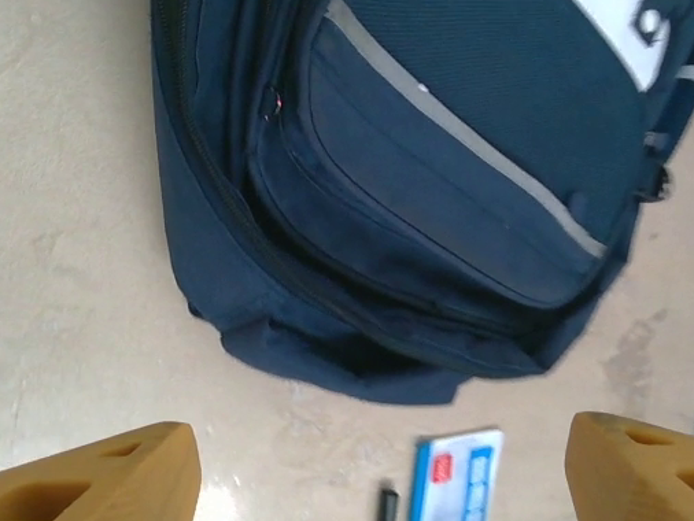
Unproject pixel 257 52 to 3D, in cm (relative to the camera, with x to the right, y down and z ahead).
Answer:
(-3.5, -8.0, 20.7)

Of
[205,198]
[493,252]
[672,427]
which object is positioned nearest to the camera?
[205,198]

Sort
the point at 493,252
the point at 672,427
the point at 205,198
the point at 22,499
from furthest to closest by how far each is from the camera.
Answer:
the point at 672,427 → the point at 493,252 → the point at 205,198 → the point at 22,499

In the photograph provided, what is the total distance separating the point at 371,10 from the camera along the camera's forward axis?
21.6cm

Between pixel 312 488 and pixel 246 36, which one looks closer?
pixel 246 36

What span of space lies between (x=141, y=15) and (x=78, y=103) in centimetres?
4.6

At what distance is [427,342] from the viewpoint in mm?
240

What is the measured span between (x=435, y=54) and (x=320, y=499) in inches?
9.93

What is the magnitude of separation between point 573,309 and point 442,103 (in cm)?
15.8

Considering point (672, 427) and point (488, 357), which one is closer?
point (488, 357)

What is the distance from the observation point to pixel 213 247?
0.204 metres

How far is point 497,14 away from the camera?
0.254 meters

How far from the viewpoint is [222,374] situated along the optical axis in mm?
273

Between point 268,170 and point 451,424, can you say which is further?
point 451,424

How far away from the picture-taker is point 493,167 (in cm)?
26.7

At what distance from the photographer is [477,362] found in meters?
0.255

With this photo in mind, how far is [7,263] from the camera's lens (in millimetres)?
216

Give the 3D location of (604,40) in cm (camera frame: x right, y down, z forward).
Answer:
(15.1, -12.9, 30.4)

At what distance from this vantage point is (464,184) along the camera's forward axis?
10.14 inches

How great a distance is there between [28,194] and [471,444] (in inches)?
12.37

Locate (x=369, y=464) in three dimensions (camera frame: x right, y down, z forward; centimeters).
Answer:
(1.4, 12.6, 33.5)

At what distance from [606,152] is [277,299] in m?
0.230

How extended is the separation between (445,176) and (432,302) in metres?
0.063
